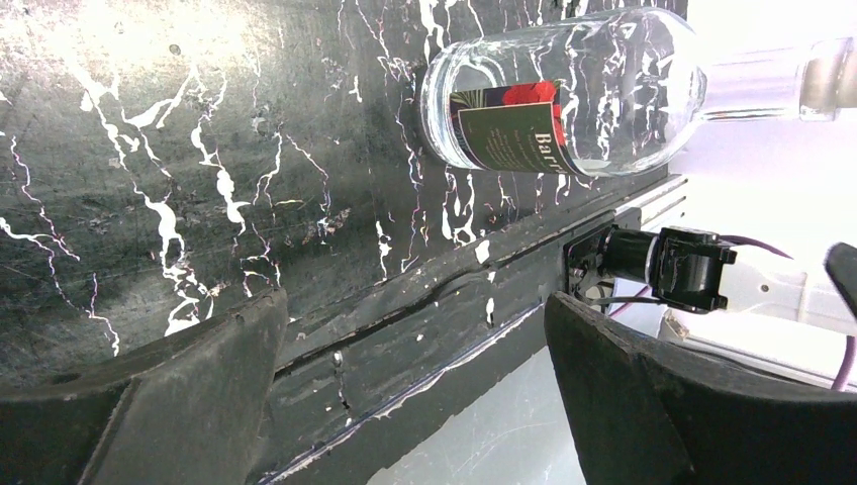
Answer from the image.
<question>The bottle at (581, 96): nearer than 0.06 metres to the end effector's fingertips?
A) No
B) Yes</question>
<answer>A) No</answer>
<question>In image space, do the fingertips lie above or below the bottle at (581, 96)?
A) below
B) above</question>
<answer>A) below</answer>
